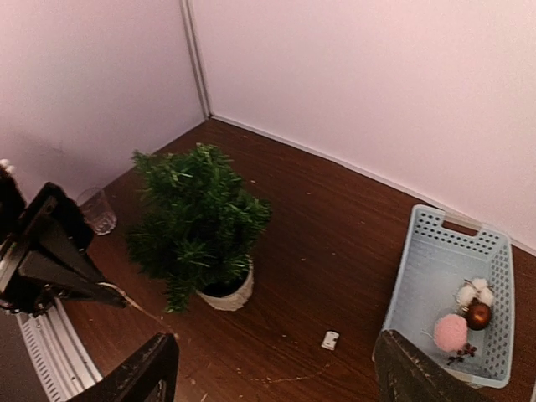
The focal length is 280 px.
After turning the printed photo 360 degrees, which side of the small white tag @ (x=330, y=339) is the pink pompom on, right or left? right
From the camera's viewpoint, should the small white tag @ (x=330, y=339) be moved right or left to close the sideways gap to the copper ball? right
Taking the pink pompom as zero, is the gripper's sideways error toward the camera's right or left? left
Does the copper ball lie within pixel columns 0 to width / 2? no
